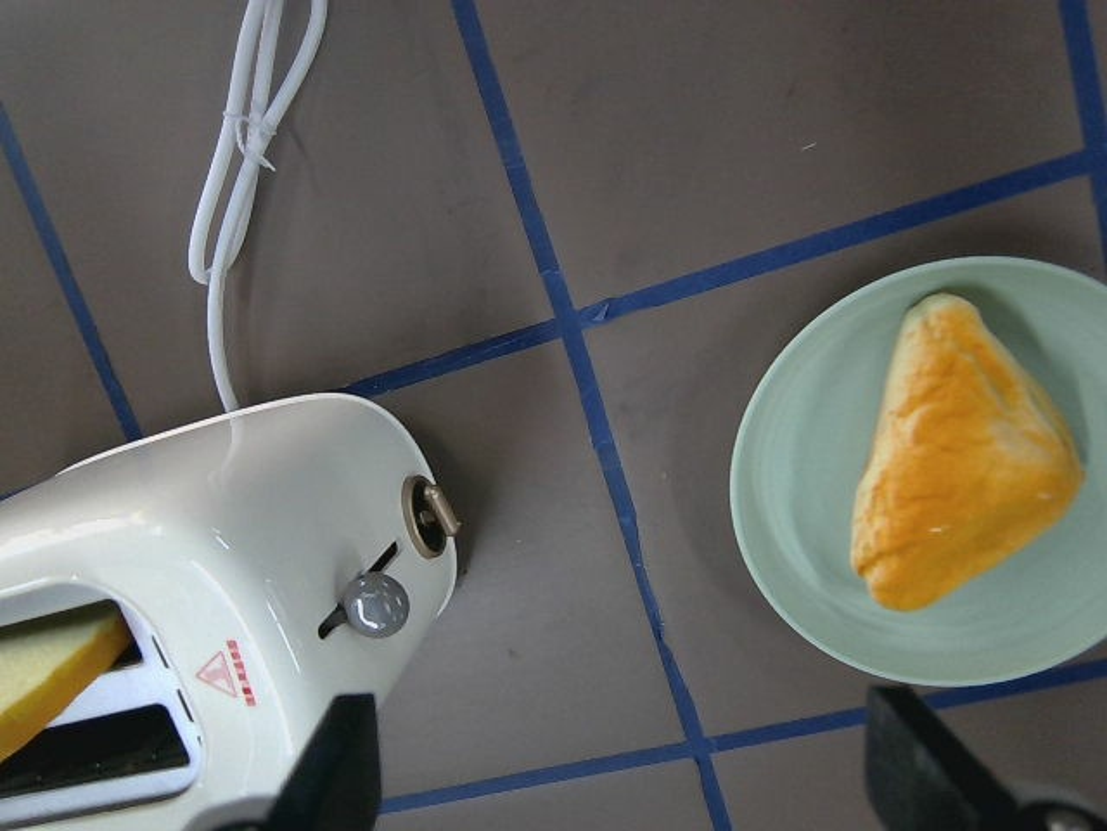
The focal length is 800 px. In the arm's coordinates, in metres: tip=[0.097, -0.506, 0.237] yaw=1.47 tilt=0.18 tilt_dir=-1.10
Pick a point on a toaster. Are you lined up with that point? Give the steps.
Toaster: at (270, 549)
Spot straight below the gripper: (658, 440)
Error right in the picture ≈ -0.127 m
Error up in the picture ≈ -0.008 m
Picture right, in the arm's axes = (cos(yaw), sin(yaw)) = (cos(1.47), sin(1.47)) = (0.101, 0.995)
Picture up, in the arm's axes = (-sin(yaw), cos(yaw)) = (-0.995, 0.101)
Move = error right · picture right + error up · picture up = -0.127 · (0.101, 0.995) + (-0.008) · (-0.995, 0.101) = (-0.005, -0.127) m
Target = tip + move = (0.097, -0.506) + (-0.005, -0.127) = (0.092, -0.633) m
Distance to move = √((-0.005)² + (-0.127)²) = 0.127 m
Lined up (within 0.02 m)? 0.127 ≥ 0.02, so no
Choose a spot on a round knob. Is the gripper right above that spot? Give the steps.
Round knob: at (374, 601)
Spot straight below the gripper: (658, 440)
Error right in the picture ≈ -0.095 m
Error up in the picture ≈ -0.029 m
Picture right, in the arm's axes = (cos(yaw), sin(yaw)) = (cos(1.47), sin(1.47)) = (0.101, 0.995)
Picture up, in the arm's axes = (-sin(yaw), cos(yaw)) = (-0.995, 0.101)
Move = error right · picture right + error up · picture up = -0.095 · (0.101, 0.995) + (-0.029) · (-0.995, 0.101) = (0.019, -0.097) m
Target = tip + move = (0.097, -0.506) + (0.019, -0.097) = (0.116, -0.603) m
Distance to move = √(0.019² + (-0.097)²) = 0.099 m
Lined up (within 0.02 m)? 0.099 ≥ 0.02, so no
